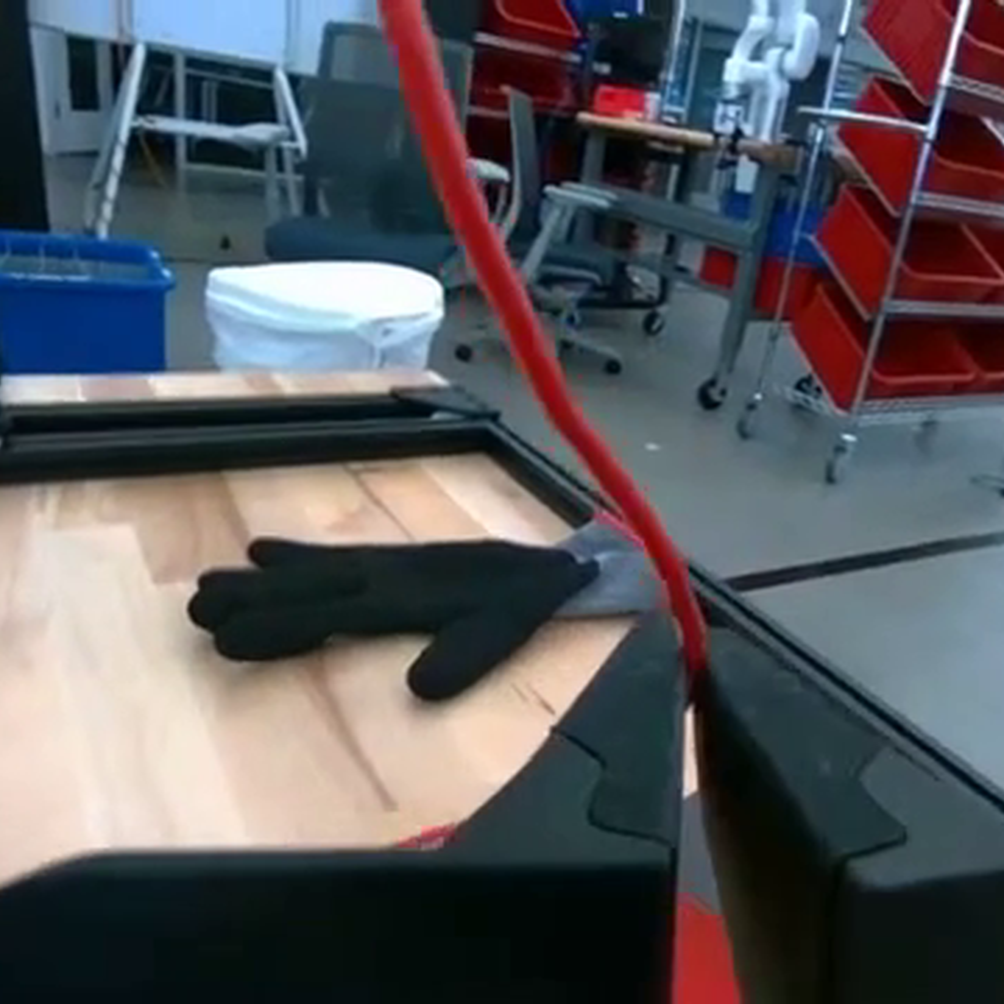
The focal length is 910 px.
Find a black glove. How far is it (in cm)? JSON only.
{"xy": [391, 592], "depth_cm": 40.9}
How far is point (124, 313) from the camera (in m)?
1.67
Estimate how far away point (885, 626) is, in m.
2.12
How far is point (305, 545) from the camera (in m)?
0.44
